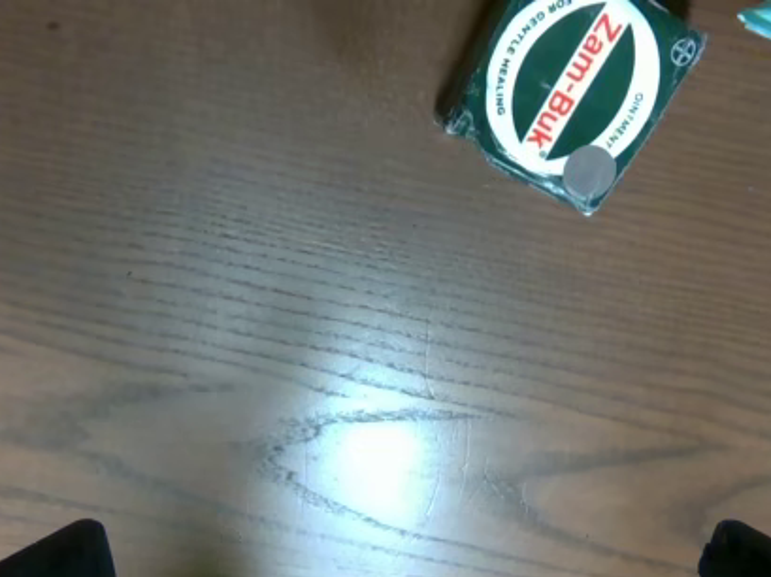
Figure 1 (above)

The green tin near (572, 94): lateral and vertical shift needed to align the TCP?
Right 0.054 m; up 0.057 m.
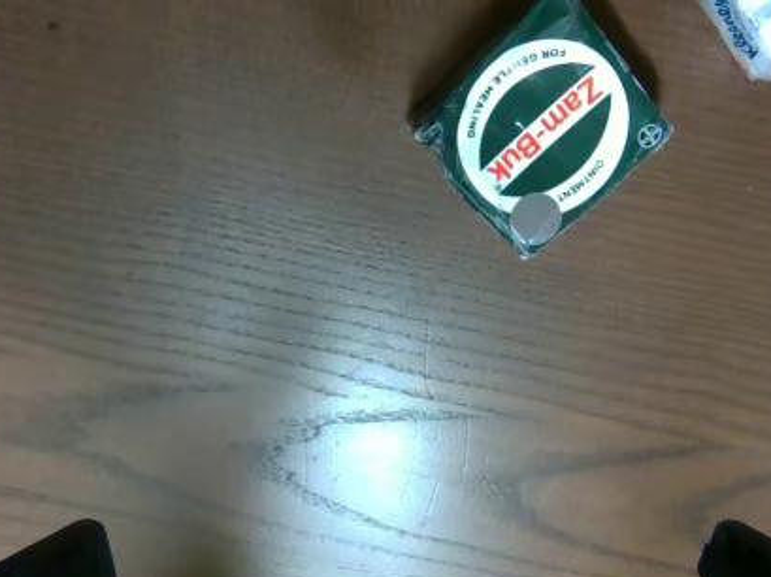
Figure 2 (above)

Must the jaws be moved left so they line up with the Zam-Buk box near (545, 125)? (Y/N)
N.
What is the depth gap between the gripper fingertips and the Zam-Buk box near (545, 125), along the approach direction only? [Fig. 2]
Approx. 0.136 m.
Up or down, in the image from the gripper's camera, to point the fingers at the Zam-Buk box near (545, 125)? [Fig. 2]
Up.
